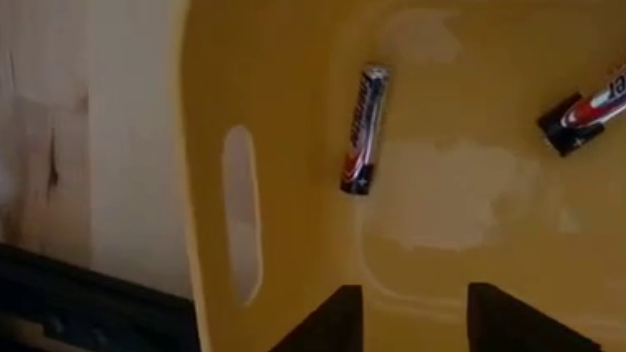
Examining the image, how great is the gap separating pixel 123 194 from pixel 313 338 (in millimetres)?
163

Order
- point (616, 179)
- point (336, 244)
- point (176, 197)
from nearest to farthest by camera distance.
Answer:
point (616, 179)
point (336, 244)
point (176, 197)

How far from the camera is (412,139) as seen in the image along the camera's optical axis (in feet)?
0.581

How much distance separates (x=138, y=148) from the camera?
213 mm

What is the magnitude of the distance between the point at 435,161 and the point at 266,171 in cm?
6.2

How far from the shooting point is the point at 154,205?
219mm

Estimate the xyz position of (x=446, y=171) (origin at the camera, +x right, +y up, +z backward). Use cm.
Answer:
(4.5, 0.2, -17.6)

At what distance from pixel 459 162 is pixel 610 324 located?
0.077 meters

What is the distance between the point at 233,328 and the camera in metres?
0.134

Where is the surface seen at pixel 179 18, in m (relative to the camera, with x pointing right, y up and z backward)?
(-0.024, 0.029, -0.103)

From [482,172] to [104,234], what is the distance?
15.8 cm

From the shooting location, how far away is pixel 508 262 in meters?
0.177

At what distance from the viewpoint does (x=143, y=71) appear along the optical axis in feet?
0.662

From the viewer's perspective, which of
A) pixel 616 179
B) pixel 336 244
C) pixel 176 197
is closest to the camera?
pixel 616 179

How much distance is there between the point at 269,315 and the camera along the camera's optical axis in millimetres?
150

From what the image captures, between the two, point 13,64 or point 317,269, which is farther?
point 13,64

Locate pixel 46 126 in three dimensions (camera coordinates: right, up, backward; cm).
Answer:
(-10.5, 1.9, -22.2)

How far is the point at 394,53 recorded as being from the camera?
0.171 meters

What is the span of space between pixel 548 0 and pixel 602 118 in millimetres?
38

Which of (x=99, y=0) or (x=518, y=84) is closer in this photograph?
(x=518, y=84)

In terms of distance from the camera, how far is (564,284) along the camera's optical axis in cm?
17.3

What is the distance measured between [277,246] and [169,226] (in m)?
0.081

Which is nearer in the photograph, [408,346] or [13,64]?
[408,346]
